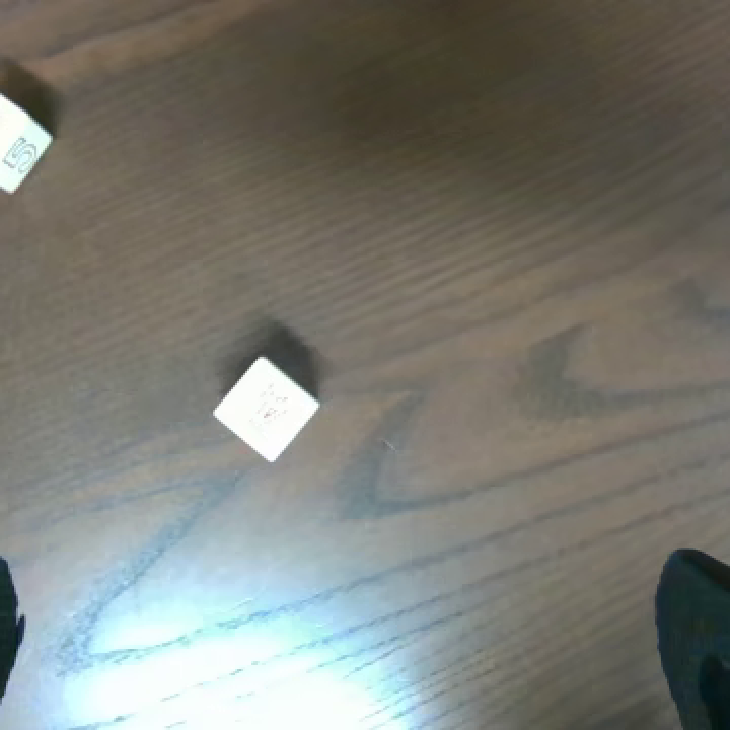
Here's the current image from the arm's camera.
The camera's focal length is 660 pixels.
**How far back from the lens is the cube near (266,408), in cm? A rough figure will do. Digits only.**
26

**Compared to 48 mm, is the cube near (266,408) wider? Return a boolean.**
False

